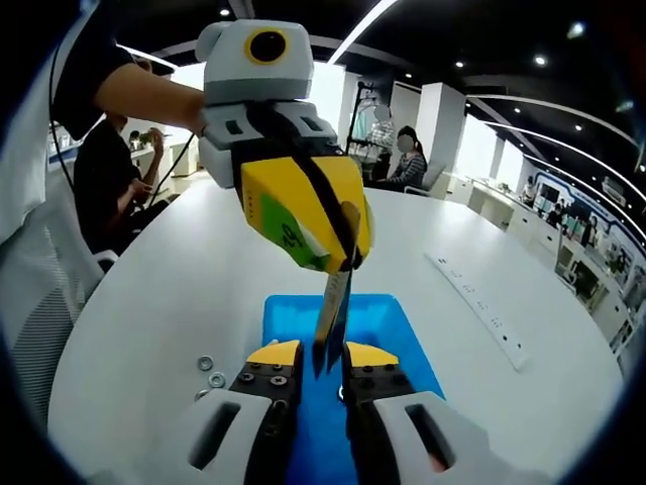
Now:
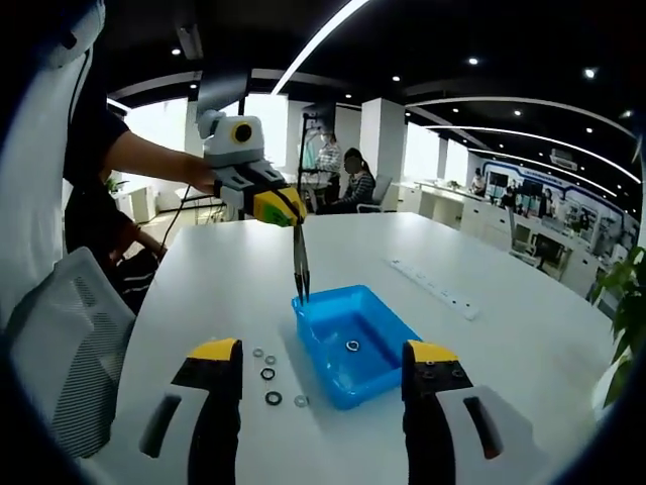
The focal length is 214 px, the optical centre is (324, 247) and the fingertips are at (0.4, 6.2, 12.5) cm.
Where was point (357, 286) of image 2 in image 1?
[383, 296]
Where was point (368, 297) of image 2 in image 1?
[395, 316]
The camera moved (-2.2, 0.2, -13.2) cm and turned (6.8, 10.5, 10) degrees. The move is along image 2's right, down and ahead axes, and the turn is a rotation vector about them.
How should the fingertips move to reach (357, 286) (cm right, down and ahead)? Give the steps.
Match in image 1: (383, 296)
Lens distortion: small
With the camera's turn undone = (383, 296) rotated by (-6.8, -10.5, -10) degrees = (353, 313)
Parallax in y = 313 - 286 = 27 px
Pixels from centre = 313 - 247 = 66 px
Depth = (focal length · move down - pixels from centre · move ahead) / parallax = (214 · 0.2 - 66 · (-13.2)) / 27 = (42.8 - (-871.2)) / 27 = 914 / 27 = 33.9 cm
Right of the camera ≈ 5.4 cm
Down from the camera ≈ 6.4 cm
From the fingertips = (right, down, depth) - fingertips = (5.4, 6.4, 33.9) - (0.4, 6.2, 12.5) = (5.0, 0.2, 21.4) cm
Would closing now pinch that exact spot? no
